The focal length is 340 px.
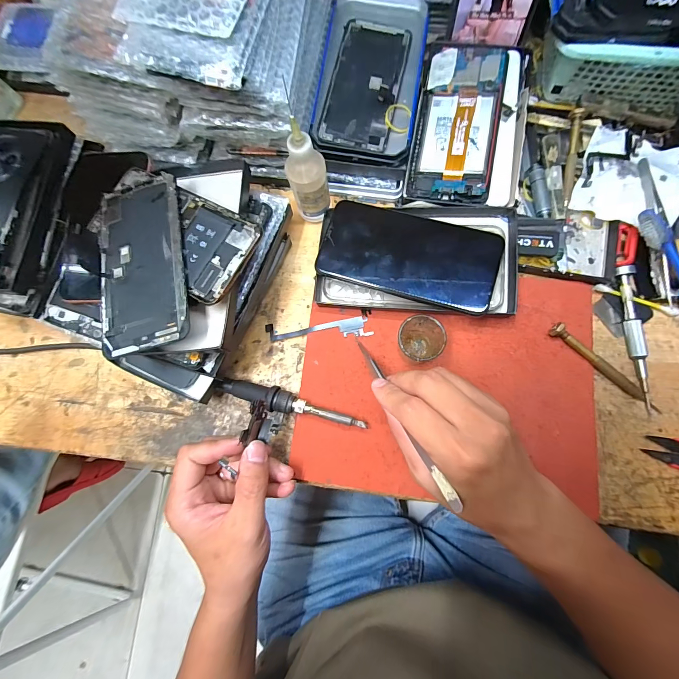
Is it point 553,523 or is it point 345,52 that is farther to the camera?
point 345,52

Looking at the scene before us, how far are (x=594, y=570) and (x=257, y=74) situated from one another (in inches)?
16.24

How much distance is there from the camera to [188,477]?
250 millimetres

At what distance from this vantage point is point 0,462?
524mm

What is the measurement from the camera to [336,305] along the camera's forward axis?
12.54 inches

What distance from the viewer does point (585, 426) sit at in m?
0.285

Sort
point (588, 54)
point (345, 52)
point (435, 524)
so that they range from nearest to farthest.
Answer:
point (588, 54) < point (345, 52) < point (435, 524)

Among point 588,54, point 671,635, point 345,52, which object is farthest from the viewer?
point 345,52

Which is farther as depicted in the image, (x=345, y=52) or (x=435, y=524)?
(x=435, y=524)

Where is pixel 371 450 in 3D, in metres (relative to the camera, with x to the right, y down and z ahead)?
(0.027, 0.096, 0.290)

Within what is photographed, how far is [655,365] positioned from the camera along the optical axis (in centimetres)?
29.5

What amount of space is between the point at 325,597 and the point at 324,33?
610 millimetres

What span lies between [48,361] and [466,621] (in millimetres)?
468

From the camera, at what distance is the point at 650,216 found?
0.277 metres

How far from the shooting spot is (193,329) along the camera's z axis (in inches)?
10.49

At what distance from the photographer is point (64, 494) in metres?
0.796

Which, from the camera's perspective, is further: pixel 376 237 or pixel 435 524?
pixel 435 524

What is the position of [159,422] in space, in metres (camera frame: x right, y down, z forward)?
(-0.167, 0.077, 0.311)

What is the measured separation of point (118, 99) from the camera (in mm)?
274

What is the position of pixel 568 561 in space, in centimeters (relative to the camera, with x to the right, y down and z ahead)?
(15.4, 14.9, 22.5)

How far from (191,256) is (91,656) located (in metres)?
1.194

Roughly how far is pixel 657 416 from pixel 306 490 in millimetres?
385

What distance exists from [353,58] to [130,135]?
0.223 meters
